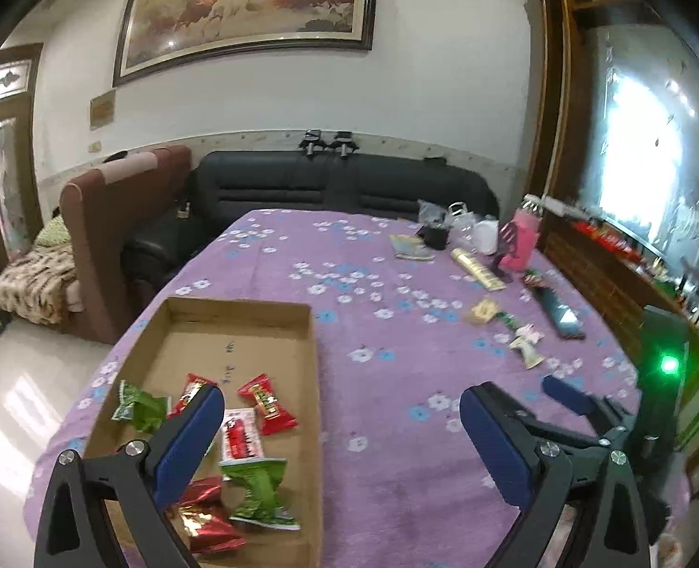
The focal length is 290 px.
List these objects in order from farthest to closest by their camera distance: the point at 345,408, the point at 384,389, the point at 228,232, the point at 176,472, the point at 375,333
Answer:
1. the point at 228,232
2. the point at 375,333
3. the point at 384,389
4. the point at 345,408
5. the point at 176,472

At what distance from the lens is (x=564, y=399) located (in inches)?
6.88

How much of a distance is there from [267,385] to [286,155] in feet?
4.852

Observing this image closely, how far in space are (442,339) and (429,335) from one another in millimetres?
19

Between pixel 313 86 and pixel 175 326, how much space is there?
165.5 cm

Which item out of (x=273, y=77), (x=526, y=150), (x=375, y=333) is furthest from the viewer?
(x=526, y=150)

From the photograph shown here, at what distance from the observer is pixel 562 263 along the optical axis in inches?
43.96

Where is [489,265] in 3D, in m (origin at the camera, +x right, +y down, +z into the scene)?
(0.328, -0.048, 0.611)

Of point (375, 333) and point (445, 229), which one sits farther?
point (445, 229)

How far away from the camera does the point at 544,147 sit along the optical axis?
129.7 centimetres

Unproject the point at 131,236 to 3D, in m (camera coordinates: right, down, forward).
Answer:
(-1.043, -0.250, 1.068)

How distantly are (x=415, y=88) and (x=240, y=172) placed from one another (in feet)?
3.797

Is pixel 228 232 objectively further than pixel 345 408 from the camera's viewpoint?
Yes

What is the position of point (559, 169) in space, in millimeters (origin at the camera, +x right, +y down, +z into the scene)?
(1142, -645, 1153)

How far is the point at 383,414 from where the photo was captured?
26.5cm

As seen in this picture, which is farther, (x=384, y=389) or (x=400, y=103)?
(x=400, y=103)

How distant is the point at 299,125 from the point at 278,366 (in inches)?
64.60

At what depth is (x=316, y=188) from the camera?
1480mm

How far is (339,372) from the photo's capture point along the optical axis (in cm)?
30.9

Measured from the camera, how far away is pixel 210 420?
0.304 ft

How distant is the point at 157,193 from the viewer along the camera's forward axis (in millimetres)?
1253

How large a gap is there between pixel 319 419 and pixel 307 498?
0.229 ft

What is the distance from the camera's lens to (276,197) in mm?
1471
